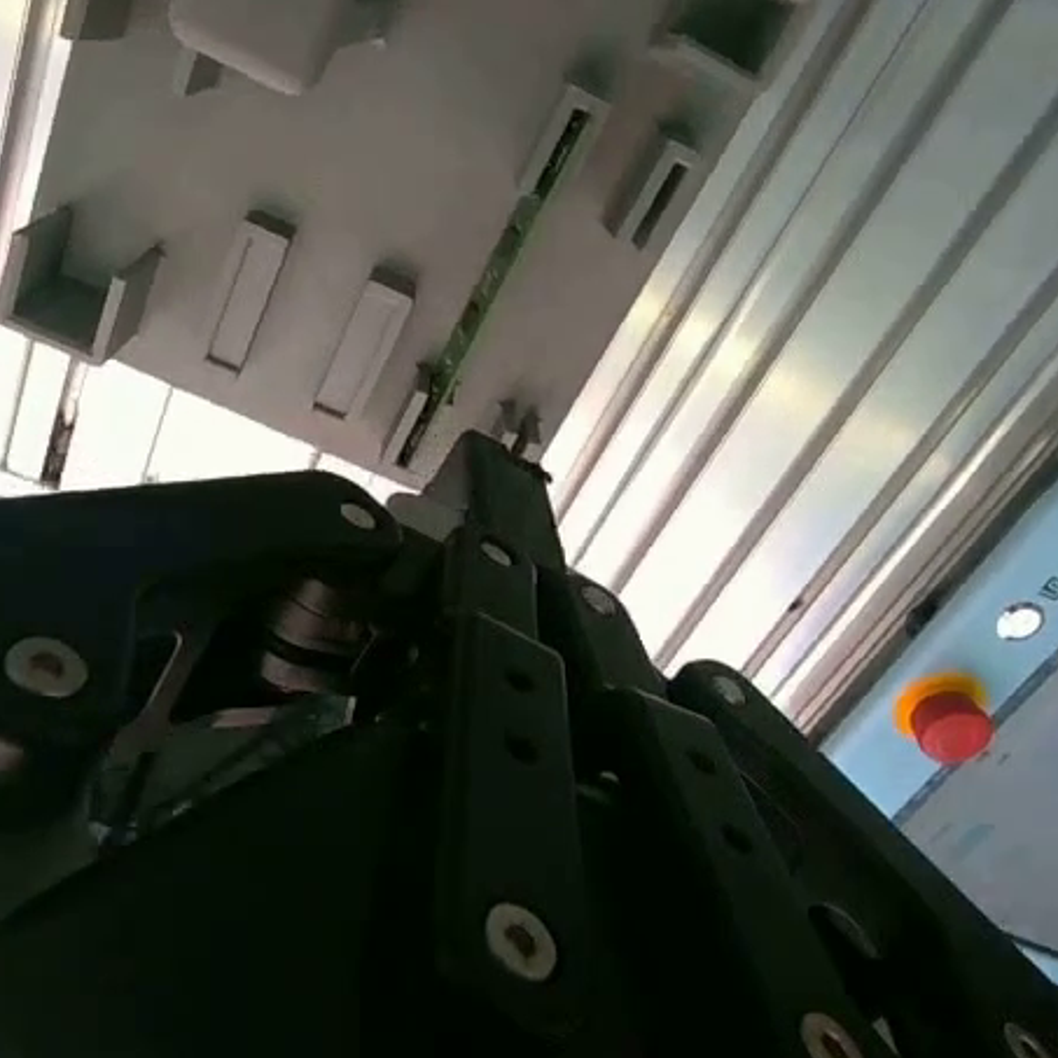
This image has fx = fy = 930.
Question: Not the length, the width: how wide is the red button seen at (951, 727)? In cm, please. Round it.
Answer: 3 cm

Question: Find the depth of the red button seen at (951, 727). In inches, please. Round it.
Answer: 15 in

